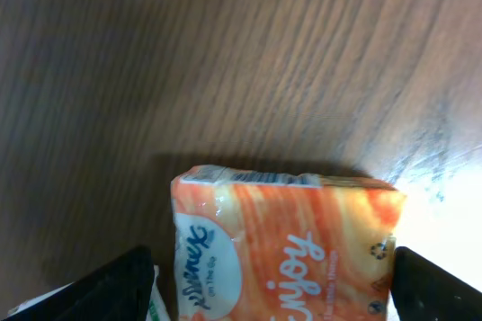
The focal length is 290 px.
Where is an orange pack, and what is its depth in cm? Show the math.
Position in the image: (285, 239)
Edges: (176, 242), (394, 246)
Span in pixels = √((394 − 176)² + (246 − 242)²) = 218 px
Real span ≈ 6.7 cm
Distance from the camera = focal length × real span ÷ span in pixels = 290 × 6.7 ÷ 218 = 8.9 cm
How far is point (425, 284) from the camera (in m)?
0.074
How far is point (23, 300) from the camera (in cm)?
12.8
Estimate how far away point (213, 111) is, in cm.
11.8
